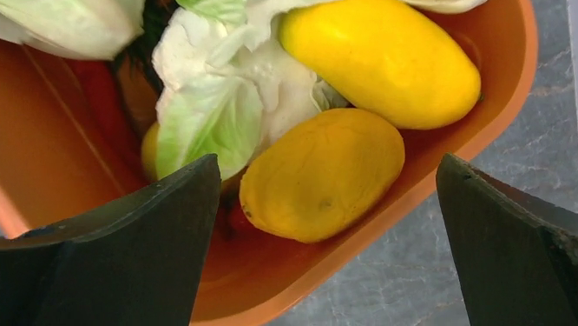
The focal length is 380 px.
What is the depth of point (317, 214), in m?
0.166
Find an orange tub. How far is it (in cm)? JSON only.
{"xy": [46, 171], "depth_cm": 17.5}
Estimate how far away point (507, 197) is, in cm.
9.7
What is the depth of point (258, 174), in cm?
17.7
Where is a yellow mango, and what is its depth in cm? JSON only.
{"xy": [376, 48], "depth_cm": 19.7}
